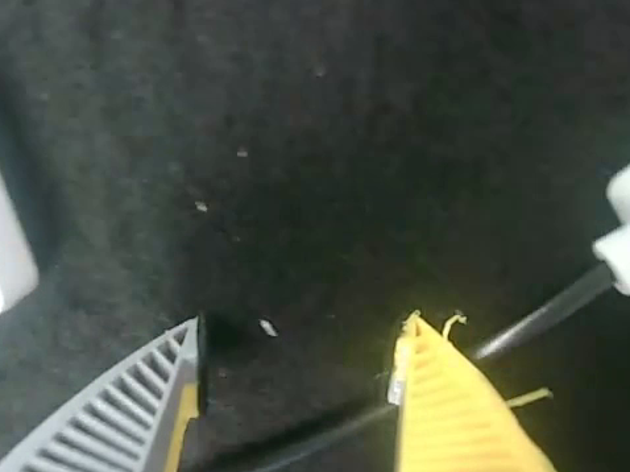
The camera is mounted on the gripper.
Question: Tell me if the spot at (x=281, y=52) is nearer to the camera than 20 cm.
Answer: yes

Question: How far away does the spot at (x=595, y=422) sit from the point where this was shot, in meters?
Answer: 0.136 m

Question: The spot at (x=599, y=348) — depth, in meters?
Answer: 0.133 m

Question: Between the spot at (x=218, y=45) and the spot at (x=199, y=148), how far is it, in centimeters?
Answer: 2.0 cm

